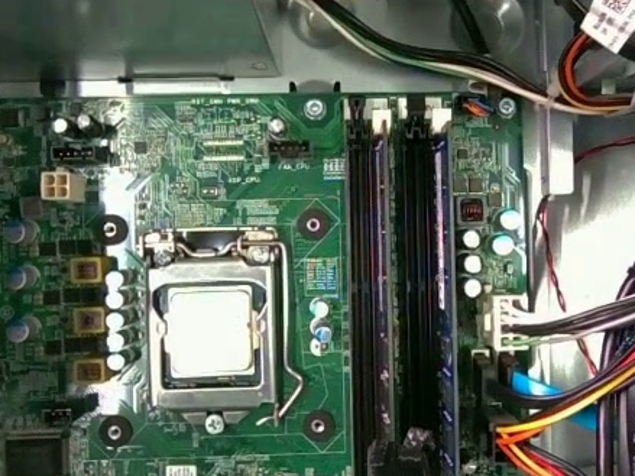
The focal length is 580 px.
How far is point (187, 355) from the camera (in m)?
0.208
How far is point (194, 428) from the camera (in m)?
0.213
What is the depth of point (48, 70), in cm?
20.9
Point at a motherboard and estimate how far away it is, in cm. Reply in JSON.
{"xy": [177, 301], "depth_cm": 20.8}
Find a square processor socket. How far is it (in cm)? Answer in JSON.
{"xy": [222, 352], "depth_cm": 20.9}
